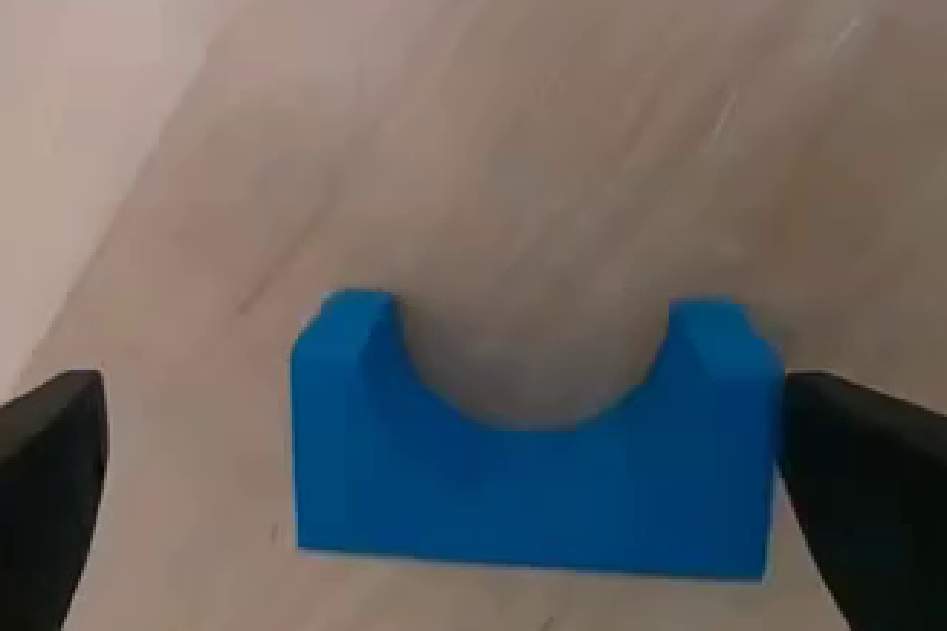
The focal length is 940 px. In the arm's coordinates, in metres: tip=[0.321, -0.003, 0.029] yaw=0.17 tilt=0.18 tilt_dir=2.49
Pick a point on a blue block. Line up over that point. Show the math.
Blue block: at (638, 490)
Going straight down, the gripper lands at: (449, 336)
Offset right in the picture: about 0.024 m
Offset up in the picture: about -0.011 m
Picture right, in the arm's axes = (cos(yaw), sin(yaw)) = (cos(0.17), sin(0.17)) = (0.986, 0.169)
Picture up, in the arm's axes = (-sin(yaw), cos(yaw)) = (-0.169, 0.986)
Move = offset right * picture right + offset up * picture up = 0.024 * (0.986, 0.169) + (-0.011) * (-0.169, 0.986) = (0.026, -0.007) m
Goal = tip + move = (0.321, -0.003) + (0.026, -0.007) = (0.347, -0.010) m
Distance to move = sqrt(0.026^2 + (-0.007)^2) = 0.027 m
Lined up already (within 0.02 m)? 0.027 >= 0.02, so no
